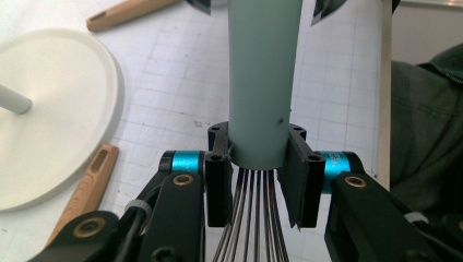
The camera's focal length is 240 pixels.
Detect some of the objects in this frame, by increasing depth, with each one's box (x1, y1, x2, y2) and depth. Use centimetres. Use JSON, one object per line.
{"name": "wooden handle utensil", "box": [46, 144, 119, 246], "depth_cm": 20.0}
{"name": "white round stand", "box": [0, 29, 123, 213], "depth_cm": 24.9}

